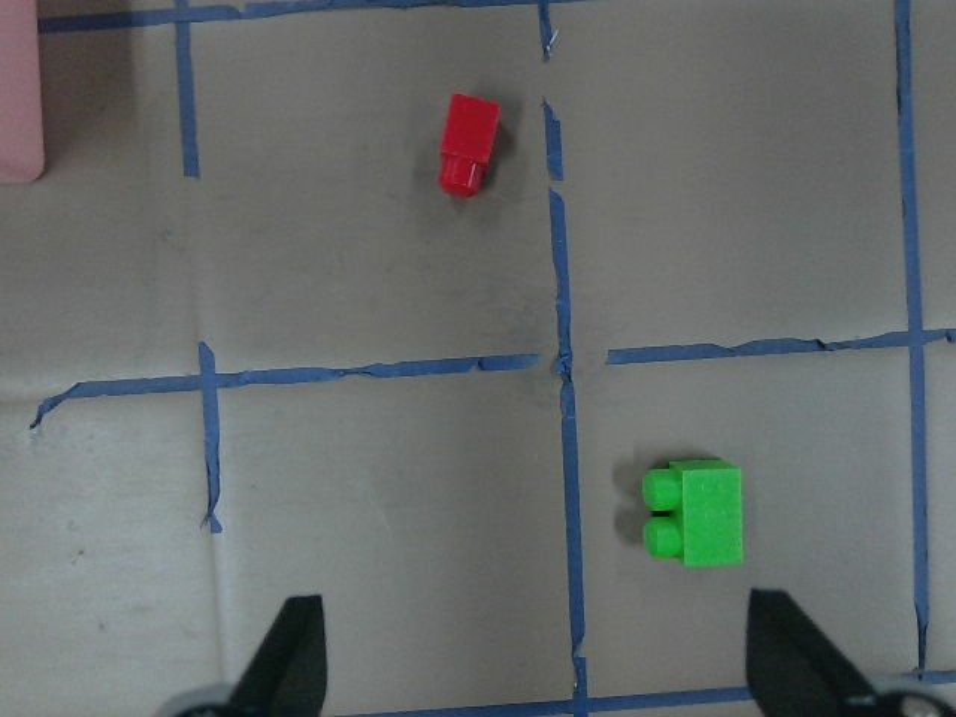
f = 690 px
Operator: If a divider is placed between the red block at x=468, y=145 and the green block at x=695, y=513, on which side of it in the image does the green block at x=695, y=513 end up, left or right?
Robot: right
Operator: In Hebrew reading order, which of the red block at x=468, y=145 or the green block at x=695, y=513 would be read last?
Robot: the red block
